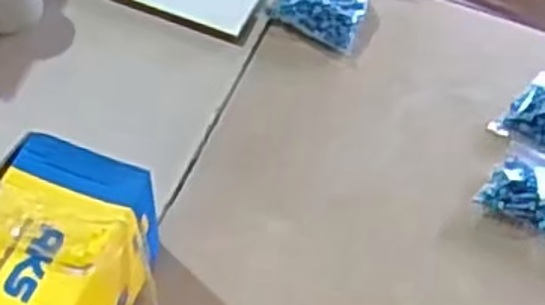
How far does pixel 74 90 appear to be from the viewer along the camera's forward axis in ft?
2.655

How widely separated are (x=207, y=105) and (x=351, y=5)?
0.168 m

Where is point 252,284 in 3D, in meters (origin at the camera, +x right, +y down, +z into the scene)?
(-0.016, 0.103, 0.707)

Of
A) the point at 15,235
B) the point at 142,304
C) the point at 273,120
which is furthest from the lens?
the point at 273,120

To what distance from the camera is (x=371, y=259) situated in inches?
28.78

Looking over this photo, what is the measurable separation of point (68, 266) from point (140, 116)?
218 millimetres

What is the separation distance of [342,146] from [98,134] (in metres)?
0.207

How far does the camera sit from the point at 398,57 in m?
0.837

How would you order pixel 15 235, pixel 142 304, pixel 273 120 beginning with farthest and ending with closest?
pixel 273 120, pixel 142 304, pixel 15 235

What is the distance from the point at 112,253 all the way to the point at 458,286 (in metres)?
0.274

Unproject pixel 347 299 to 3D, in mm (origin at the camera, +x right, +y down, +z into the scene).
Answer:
(58, 115, 709)

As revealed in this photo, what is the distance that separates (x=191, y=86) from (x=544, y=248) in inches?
13.07

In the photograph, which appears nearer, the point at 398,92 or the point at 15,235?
the point at 15,235

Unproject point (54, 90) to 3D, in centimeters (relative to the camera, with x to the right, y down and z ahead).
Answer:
(-19.0, -5.4, 80.8)

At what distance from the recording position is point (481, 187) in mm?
748

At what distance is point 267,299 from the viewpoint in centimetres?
70.2

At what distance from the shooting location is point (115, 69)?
0.824 metres

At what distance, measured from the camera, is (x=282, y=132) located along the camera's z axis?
786 mm

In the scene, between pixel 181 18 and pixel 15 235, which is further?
pixel 181 18

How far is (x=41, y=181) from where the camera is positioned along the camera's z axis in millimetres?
639

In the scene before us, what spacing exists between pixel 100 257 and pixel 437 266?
0.273 m

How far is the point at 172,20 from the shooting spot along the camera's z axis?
856 millimetres
